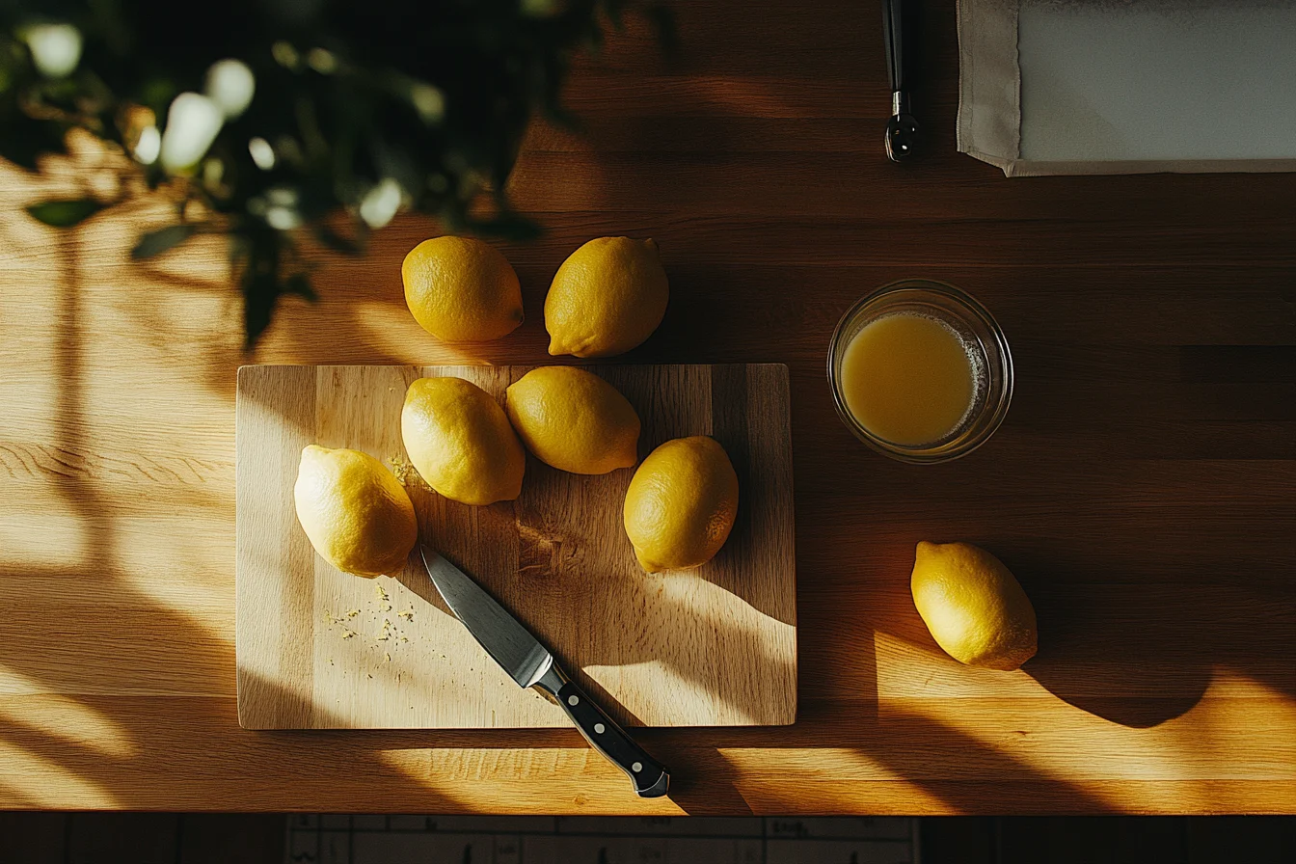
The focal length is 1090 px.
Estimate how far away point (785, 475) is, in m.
0.67
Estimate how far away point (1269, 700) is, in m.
0.67
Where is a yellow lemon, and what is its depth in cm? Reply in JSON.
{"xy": [681, 504], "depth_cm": 60.7}
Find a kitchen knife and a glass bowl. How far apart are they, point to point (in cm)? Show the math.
Kitchen knife: at (541, 671), depth ≈ 64.5 cm
Glass bowl: at (971, 337), depth ≈ 66.6 cm
Gap across the image ≈ 32.8 cm
Depth gap = 66.6 - 64.5 = 2.1 cm
Distance = sqrt(gap across the image^2 + depth gap^2) = sqrt(32.8^2 + 2.1^2) = 32.9 cm
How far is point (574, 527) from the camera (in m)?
0.66
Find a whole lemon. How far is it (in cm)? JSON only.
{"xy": [575, 419], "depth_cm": 61.7}
